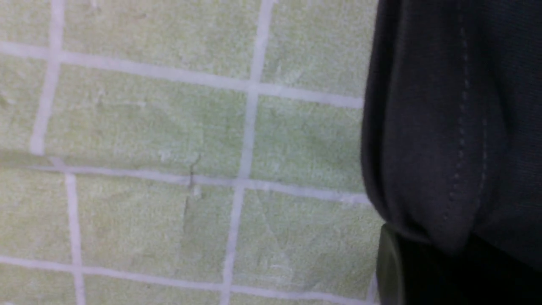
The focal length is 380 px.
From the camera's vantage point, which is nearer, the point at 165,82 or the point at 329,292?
the point at 165,82

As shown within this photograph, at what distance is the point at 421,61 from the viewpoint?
0.090 meters

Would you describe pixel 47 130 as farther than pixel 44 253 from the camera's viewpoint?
No

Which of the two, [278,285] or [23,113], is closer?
[23,113]

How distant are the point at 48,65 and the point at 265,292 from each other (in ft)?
0.300

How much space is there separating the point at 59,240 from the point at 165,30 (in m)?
0.074

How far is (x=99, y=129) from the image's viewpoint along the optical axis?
0.324 ft

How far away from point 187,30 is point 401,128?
0.057 m

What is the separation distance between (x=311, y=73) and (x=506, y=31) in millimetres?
45

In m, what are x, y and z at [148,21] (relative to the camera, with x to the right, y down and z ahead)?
(-0.029, -0.031, 0.089)

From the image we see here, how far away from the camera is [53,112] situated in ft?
0.318

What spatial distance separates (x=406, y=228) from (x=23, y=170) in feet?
0.347

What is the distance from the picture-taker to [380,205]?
0.103 m

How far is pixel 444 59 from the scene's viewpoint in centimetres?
8.9

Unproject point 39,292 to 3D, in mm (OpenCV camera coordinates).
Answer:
(-77, 45, 127)

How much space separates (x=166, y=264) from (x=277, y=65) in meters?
0.072

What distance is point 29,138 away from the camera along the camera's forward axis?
97 mm

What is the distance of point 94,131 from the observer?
0.099 m

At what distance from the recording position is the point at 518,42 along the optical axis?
8.8 cm

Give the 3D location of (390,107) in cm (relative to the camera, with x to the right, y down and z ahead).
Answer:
(2.9, -1.2, 9.5)

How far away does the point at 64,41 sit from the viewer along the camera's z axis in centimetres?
9.0
